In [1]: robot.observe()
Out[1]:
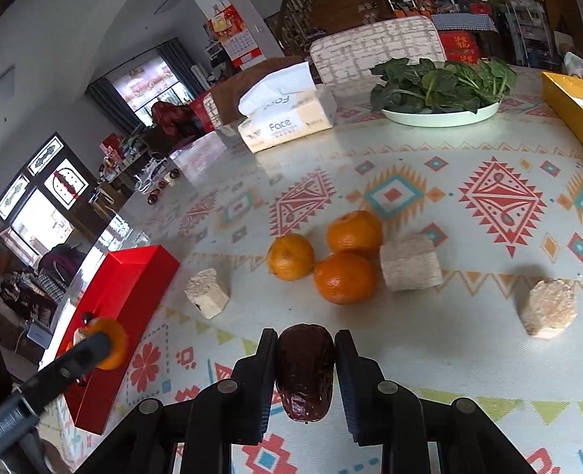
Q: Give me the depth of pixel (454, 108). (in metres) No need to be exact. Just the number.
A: 0.21
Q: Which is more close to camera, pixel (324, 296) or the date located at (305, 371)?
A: date located at (305, 371)
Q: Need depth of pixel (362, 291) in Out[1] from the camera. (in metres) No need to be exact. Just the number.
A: 0.13
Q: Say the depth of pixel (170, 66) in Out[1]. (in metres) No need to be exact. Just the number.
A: 5.19
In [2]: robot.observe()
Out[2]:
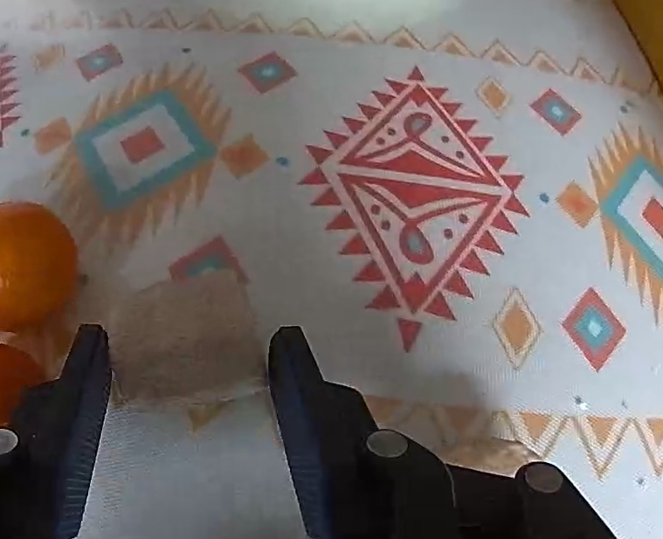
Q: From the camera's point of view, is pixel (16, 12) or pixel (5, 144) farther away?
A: pixel (16, 12)
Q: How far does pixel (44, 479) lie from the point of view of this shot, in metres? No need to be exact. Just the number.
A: 0.07
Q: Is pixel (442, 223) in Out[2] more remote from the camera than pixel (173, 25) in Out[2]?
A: No.
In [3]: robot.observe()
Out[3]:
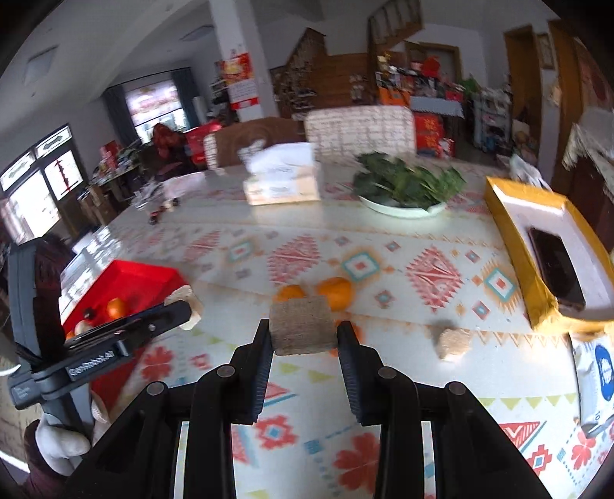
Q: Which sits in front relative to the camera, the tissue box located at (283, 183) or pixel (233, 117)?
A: tissue box located at (283, 183)
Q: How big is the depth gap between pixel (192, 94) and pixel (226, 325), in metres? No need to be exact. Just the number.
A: 5.14
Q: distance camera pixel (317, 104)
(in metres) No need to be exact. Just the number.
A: 3.27
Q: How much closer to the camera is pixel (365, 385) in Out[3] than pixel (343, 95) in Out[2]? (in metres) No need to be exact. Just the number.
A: 0.11
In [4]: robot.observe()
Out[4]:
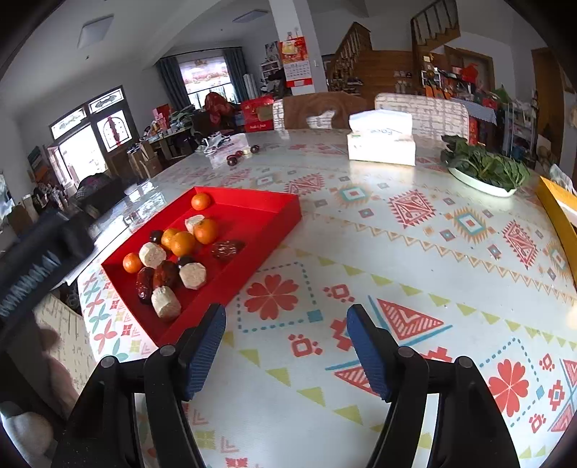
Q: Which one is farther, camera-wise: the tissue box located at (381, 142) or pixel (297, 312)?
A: tissue box located at (381, 142)
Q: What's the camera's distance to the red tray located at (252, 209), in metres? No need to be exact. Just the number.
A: 0.34
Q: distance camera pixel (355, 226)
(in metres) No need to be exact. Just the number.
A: 0.26
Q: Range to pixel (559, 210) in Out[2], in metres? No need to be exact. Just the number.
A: 0.17
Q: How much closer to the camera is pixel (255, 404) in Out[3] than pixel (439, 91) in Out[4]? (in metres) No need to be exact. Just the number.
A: 1.44
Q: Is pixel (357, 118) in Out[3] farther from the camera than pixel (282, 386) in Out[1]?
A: Yes.
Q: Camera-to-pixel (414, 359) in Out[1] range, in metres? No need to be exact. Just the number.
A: 0.11
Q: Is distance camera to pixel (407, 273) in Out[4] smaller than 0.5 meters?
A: Yes.
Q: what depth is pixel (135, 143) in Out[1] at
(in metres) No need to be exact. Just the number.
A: 3.15
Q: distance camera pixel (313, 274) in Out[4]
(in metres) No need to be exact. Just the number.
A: 0.22
